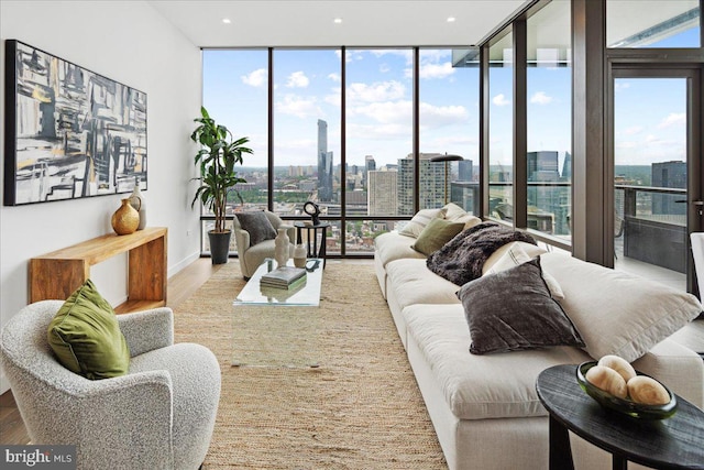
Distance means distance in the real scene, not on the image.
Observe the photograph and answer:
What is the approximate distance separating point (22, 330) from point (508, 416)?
1.73 metres

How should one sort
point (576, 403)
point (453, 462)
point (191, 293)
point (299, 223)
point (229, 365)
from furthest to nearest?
point (299, 223) → point (191, 293) → point (229, 365) → point (453, 462) → point (576, 403)

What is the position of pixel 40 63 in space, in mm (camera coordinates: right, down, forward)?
(-1980, -1090, 2916)

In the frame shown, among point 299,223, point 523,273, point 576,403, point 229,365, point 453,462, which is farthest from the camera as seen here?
point 299,223

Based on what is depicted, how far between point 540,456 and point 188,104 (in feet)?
18.9

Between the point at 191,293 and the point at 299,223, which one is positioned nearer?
the point at 191,293

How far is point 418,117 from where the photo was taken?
6480 mm

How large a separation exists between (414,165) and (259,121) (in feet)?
7.54

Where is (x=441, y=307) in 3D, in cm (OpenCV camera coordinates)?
(53, 43, 270)

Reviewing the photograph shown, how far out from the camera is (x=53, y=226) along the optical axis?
3162mm

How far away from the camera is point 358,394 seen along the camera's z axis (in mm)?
2582

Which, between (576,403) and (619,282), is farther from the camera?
(619,282)

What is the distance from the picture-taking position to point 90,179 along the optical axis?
11.7 feet

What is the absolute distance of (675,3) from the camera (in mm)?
3510

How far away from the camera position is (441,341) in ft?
6.95

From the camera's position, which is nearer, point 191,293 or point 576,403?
point 576,403

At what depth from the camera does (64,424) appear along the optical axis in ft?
4.66

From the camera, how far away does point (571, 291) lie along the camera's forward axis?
219 centimetres

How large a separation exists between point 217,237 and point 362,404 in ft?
13.8

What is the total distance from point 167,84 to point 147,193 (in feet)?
4.60

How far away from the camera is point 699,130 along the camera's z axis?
11.6ft

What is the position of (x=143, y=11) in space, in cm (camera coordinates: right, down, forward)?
(-209, -224, 460)

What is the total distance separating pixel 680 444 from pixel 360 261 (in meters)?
5.39
